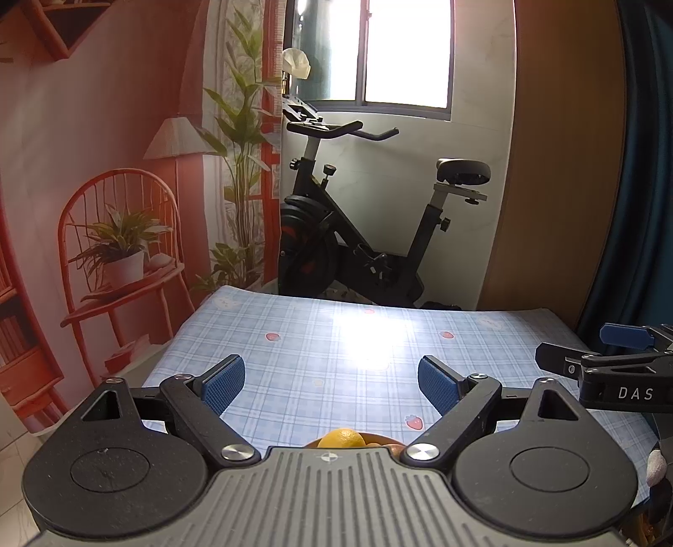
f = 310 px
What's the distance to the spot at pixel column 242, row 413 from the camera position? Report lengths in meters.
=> The spot at pixel column 242, row 413 appears at a camera distance of 0.42 m.
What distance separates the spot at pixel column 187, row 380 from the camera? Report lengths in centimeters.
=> The distance from the camera to the spot at pixel column 187, row 380 is 9 cm.
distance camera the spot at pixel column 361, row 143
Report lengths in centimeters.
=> The z-distance from the camera to the spot at pixel column 361, row 143 is 141 cm.
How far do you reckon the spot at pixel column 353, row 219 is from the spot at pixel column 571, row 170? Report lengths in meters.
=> Measured point to point, the spot at pixel column 353, row 219 and the spot at pixel column 571, row 170 are 1.12 m apart.
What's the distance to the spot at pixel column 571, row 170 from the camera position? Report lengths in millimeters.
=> Looking through the camera, the spot at pixel column 571, row 170 is about 563 mm away.
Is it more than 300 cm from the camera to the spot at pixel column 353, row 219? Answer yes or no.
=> No.
